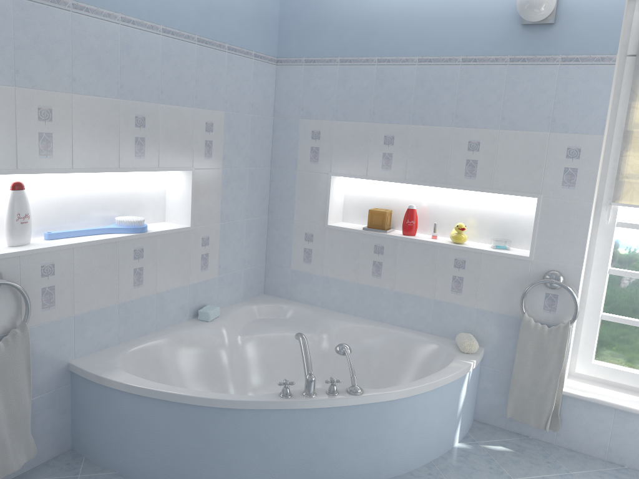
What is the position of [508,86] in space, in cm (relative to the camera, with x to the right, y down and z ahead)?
(100, -81, 292)

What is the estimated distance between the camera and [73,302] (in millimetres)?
2549

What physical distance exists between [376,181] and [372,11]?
102 centimetres

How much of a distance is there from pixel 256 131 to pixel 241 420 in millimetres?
1888

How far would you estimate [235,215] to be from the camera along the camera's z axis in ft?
11.4

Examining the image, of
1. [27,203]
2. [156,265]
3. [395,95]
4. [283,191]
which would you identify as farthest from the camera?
[283,191]

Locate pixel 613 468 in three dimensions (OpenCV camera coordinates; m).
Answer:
(1.51, 1.17, 2.83)

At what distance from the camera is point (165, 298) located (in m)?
3.06

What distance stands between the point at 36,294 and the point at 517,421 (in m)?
2.57

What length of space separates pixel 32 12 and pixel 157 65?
67cm

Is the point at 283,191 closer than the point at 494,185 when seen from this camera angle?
No

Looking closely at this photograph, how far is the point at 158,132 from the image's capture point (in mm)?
2838

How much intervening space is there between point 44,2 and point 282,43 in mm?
1644

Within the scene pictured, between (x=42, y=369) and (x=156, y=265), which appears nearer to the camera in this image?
(x=42, y=369)

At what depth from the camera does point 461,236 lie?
318 cm

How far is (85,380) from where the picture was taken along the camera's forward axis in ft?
8.31

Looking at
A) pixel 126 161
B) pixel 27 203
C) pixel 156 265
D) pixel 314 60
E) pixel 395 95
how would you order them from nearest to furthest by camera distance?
pixel 27 203 → pixel 126 161 → pixel 156 265 → pixel 395 95 → pixel 314 60

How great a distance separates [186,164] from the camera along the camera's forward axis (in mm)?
3044

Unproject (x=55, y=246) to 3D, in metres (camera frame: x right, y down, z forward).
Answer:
(-1.16, 0.03, 2.42)

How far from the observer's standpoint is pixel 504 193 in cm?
299

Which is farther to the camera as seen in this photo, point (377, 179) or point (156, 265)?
point (377, 179)

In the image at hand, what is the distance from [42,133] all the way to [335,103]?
5.72 feet

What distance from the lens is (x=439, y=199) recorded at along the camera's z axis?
3378 millimetres
